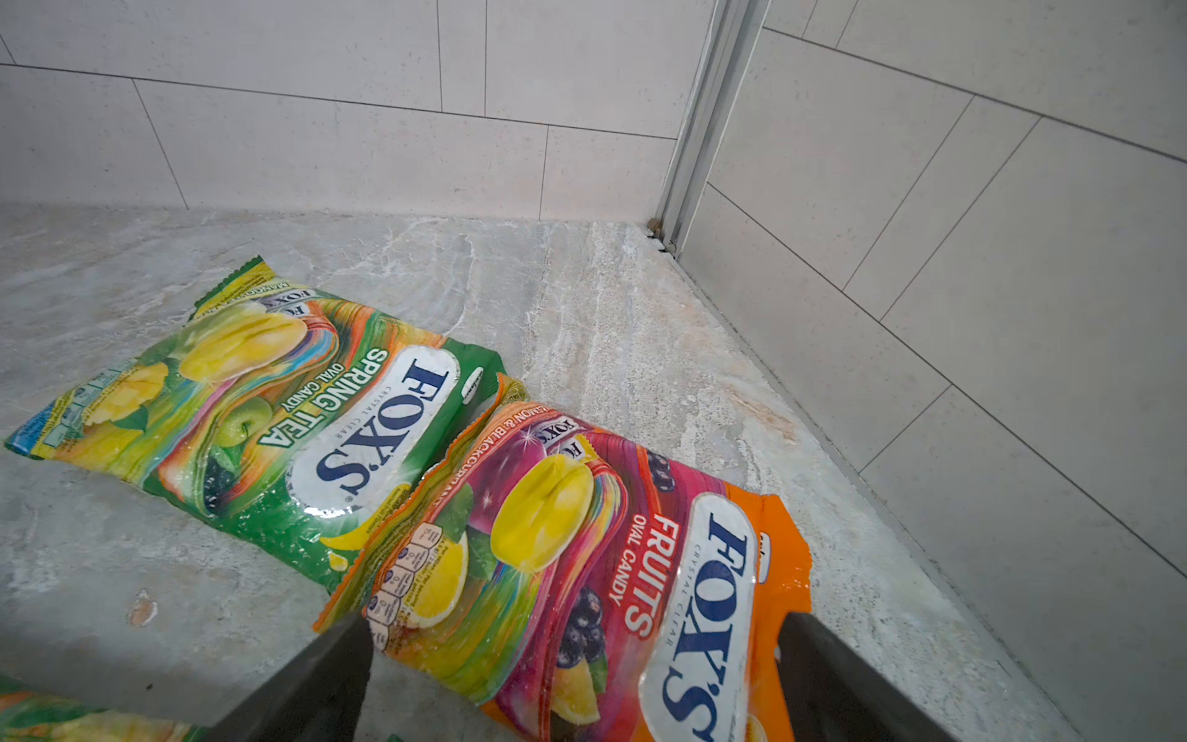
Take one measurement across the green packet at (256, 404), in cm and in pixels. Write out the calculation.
Actual size ≈ 12.9 cm
Endpoints: (205, 521), (308, 286)
Apparent size = √((308 − 205)² + (521 − 286)²) = 257 px
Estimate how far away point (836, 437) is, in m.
0.312
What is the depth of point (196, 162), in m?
0.334
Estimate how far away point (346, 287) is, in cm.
29.3
